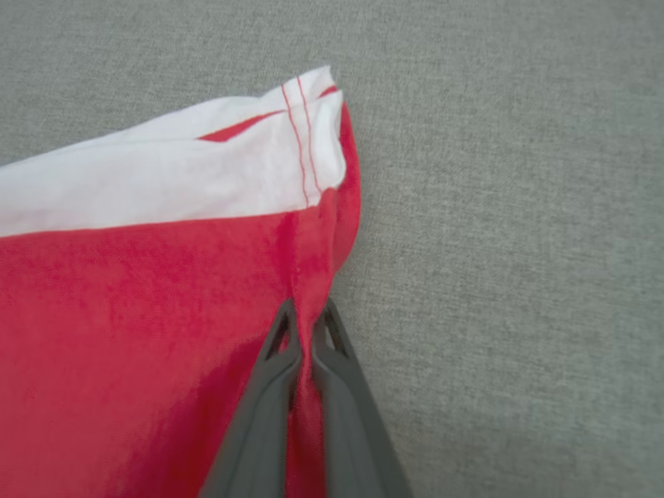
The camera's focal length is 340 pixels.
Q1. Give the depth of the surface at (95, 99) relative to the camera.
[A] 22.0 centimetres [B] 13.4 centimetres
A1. B

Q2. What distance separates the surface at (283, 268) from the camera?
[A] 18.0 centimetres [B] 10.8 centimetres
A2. B

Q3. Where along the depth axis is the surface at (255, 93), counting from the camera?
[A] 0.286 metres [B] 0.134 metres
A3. B

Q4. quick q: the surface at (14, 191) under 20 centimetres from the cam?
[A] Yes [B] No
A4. A

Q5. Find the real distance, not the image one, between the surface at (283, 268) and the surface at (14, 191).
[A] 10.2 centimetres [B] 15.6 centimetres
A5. A

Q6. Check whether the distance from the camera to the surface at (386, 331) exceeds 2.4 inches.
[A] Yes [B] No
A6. A

